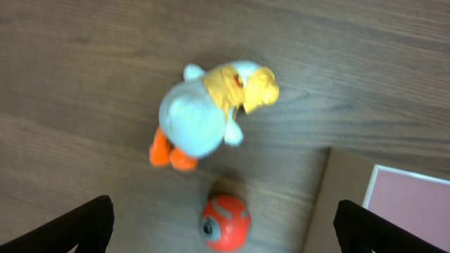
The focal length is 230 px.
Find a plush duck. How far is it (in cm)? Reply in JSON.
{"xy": [202, 102], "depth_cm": 20.4}
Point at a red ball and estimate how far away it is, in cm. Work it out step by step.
Location: (226, 224)
Edges: (201, 222), (250, 222)
Apparent span = 250 − 201 = 49 px
Physical span ≈ 5.2 cm
Distance from the camera = focal length × physical span ÷ apparent span = 230 × 5.2 ÷ 49 = 24.4 cm
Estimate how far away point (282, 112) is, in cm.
27.5
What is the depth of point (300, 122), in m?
0.27
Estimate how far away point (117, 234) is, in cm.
29.8
